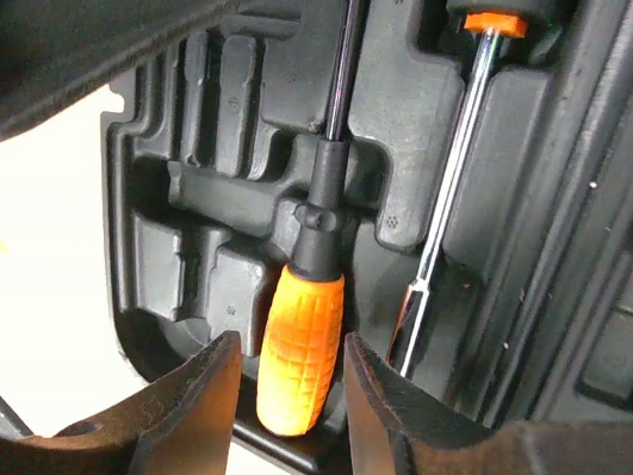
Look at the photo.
Operator: What's the z-distance of the thin screwdriver @ (x=496, y=26) from the camera in m?
Robot: about 0.107 m
Operator: How far must the fingertips go to be at the orange-handled screwdriver @ (x=303, y=333) in m?
Robot: about 0.005 m
Operator: left shift needed to align gripper with the thin screwdriver @ (x=496, y=26)? (Y/N)
Robot: N
